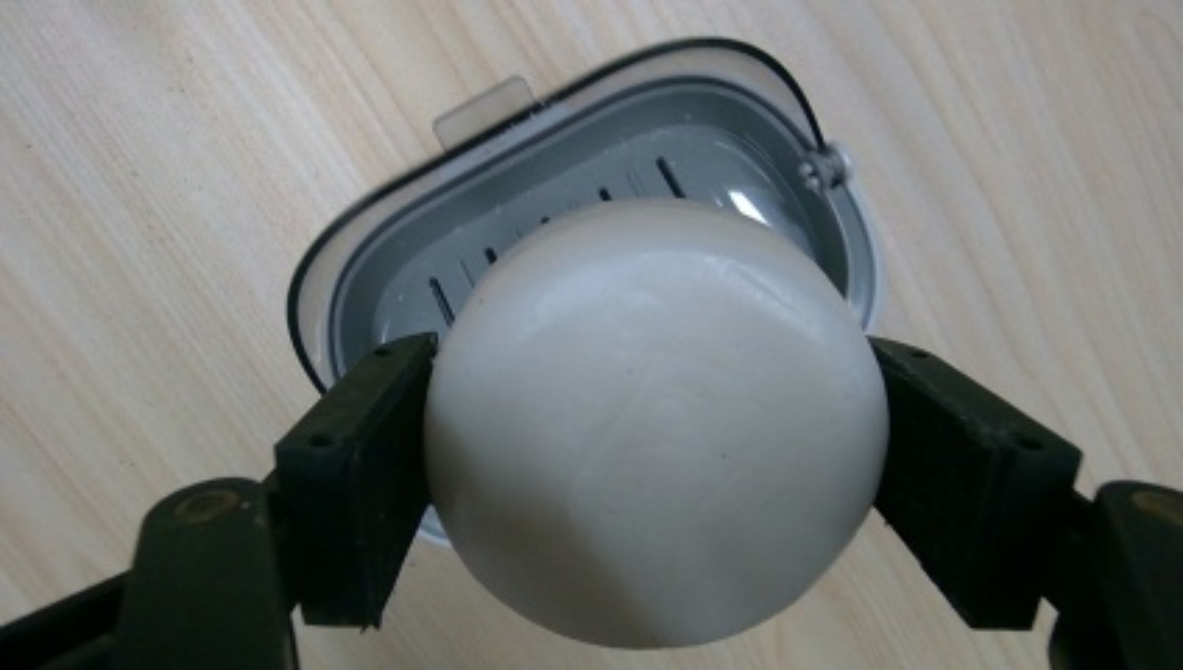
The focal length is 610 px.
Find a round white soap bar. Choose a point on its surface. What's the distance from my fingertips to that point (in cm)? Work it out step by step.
Where the fingertips would meet: pixel (638, 381), depth ≈ 11.2 cm
Round white soap bar: pixel (659, 406), depth ≈ 7.7 cm
Ahead = object depth − fingertip depth = 7.7 − 11.2 = -3.5 cm
Right of the fingertips ≈ 0.0 cm
Down from the fingertips ≈ 0.1 cm
Distance = √(ahead² + right² + down²) = √((-3.5)² + 0.0² + 0.1²) = 3.5 cm
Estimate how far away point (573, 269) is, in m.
0.075
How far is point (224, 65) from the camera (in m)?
0.167
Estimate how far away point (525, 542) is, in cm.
8.3
